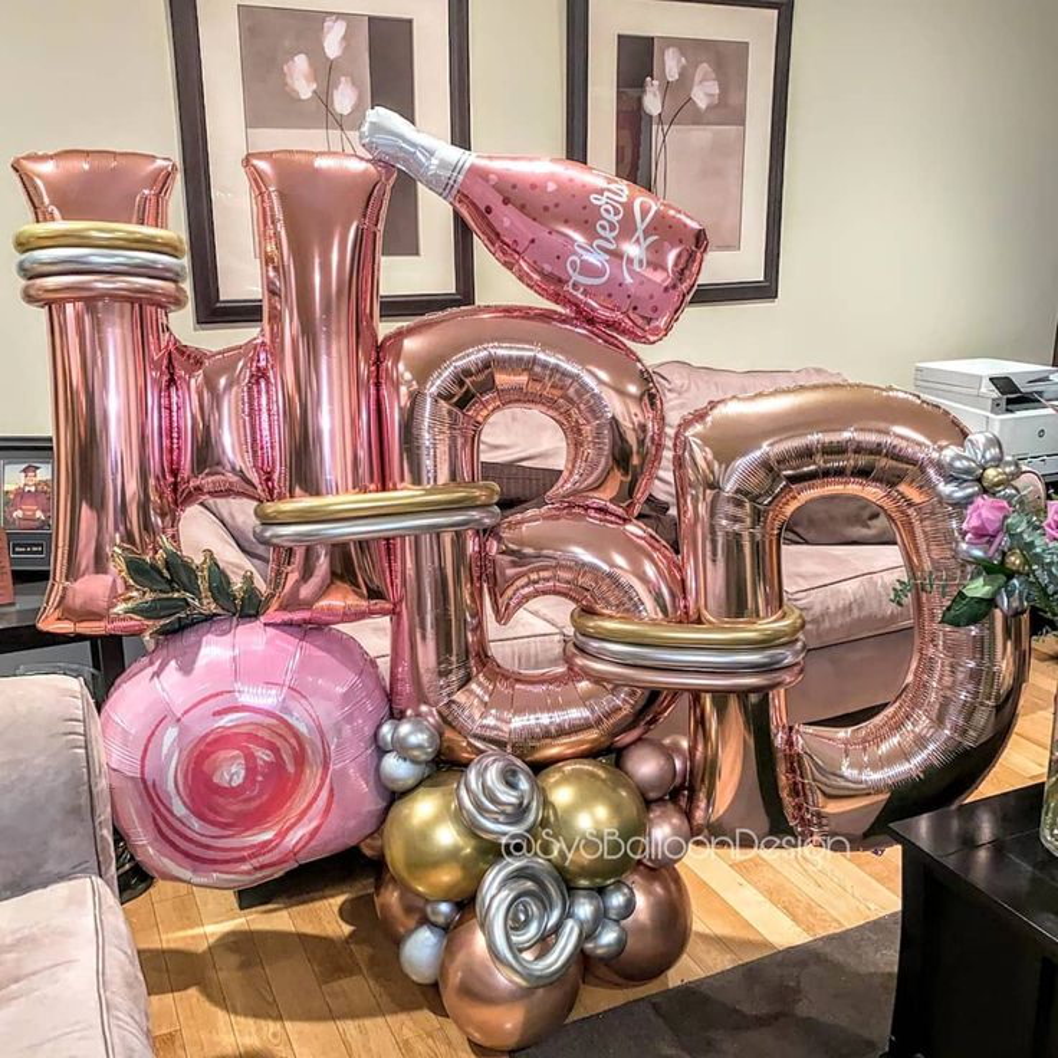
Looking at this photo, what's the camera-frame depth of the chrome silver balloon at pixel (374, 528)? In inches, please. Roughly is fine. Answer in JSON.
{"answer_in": 103}
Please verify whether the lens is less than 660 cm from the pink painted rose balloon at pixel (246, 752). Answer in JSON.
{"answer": true}
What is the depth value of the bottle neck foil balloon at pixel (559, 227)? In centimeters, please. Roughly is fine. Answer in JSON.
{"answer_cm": 264}
